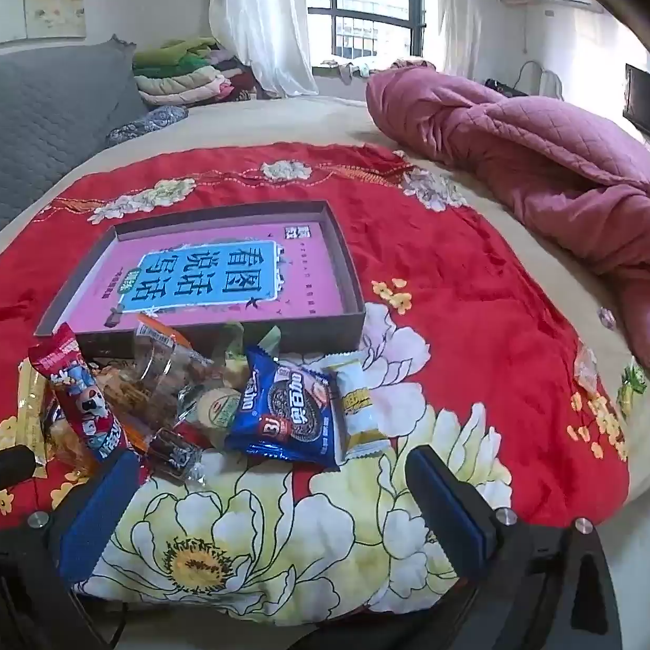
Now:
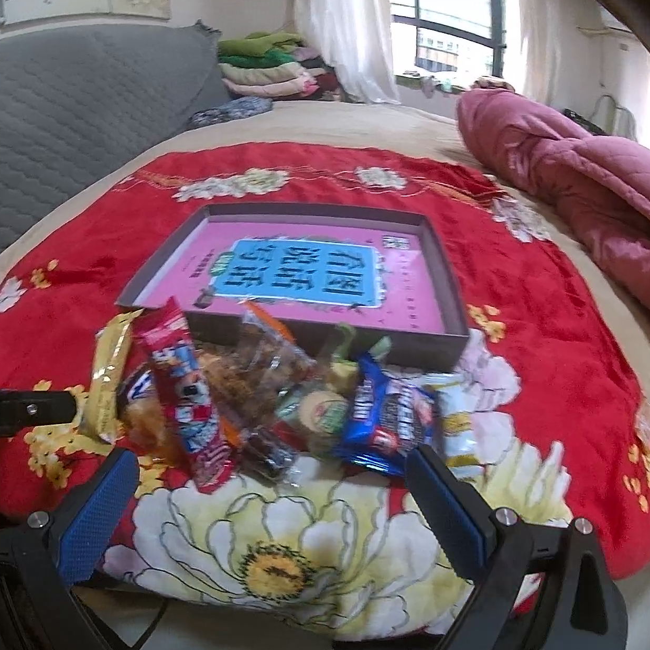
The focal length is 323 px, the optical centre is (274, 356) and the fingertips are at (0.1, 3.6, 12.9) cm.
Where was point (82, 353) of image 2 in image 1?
[12, 386]
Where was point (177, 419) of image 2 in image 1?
[85, 433]
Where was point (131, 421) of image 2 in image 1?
[55, 441]
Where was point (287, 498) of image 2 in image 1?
[196, 494]
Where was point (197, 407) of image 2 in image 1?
[98, 419]
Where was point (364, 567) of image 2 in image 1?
[278, 553]
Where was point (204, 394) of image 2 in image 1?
[102, 407]
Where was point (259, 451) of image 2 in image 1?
[161, 453]
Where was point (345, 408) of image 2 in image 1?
[238, 401]
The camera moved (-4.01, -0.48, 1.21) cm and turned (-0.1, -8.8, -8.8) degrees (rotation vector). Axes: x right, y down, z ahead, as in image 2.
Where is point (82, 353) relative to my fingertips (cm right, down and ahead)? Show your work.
Same point in image 1: (12, 386)
Lens distortion: too large to triangulate
Depth ≈ 26.4 cm
Right of the camera ≈ -18.0 cm
Down from the camera ≈ -0.3 cm
Offset = (right, down, depth) − fingertips = (-18.0, -0.3, 26.4) − (0.1, 3.6, 12.9) = (-18.1, -3.9, 13.5) cm
If I closed now, would that point be between the fingertips? no
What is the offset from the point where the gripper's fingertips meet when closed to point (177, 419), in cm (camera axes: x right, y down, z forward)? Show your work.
Same point in image 1: (85, 433)
Lens distortion: too large to triangulate
Depth ≈ 17.4 cm
Right of the camera ≈ -5.4 cm
Down from the camera ≈ 3.6 cm
Offset = (right, down, depth) − fingertips = (-5.4, 3.6, 17.4) − (0.1, 3.6, 12.9) = (-5.5, 0.0, 4.5) cm
If I closed now, would that point be between the fingertips? no
